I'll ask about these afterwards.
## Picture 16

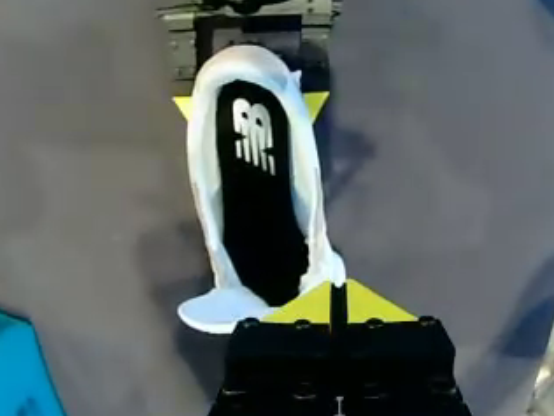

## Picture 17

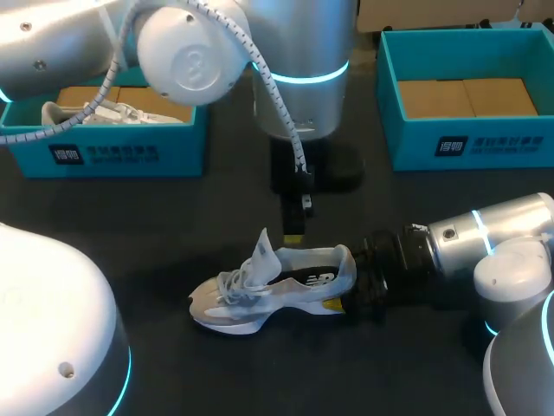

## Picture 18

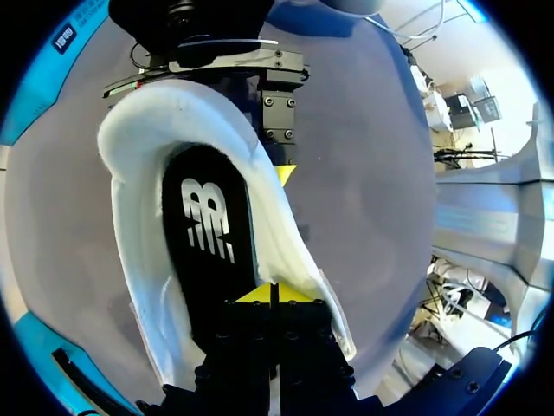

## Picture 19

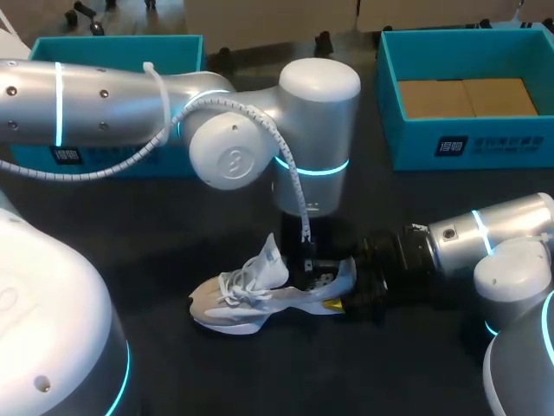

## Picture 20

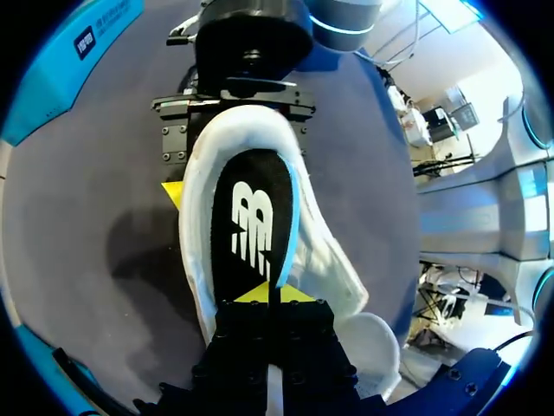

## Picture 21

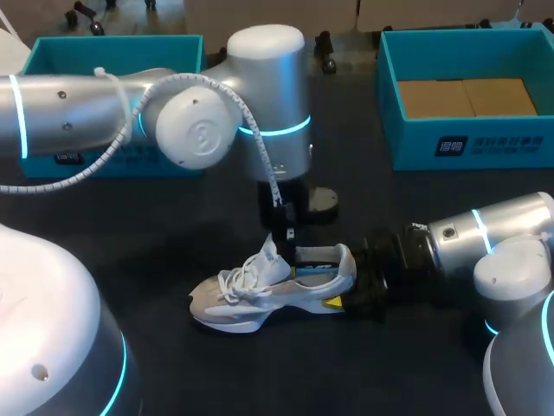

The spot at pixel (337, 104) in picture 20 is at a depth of 24.7 cm.
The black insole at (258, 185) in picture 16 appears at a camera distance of 29.5 cm.
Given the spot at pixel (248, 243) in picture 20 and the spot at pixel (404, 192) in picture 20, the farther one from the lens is the spot at pixel (404, 192) in picture 20.
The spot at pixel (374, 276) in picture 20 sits 23.7 cm from the camera.
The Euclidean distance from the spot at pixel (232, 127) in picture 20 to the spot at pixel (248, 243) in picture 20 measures 6.6 cm.
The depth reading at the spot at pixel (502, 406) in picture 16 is 38.5 cm.
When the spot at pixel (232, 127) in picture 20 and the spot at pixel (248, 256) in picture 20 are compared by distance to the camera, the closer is the spot at pixel (232, 127) in picture 20.
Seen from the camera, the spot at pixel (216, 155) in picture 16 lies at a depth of 28.2 cm.
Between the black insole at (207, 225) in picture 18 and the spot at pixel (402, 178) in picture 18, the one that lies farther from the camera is the spot at pixel (402, 178) in picture 18.
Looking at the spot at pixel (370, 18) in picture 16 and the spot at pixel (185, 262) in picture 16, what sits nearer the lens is the spot at pixel (370, 18) in picture 16.
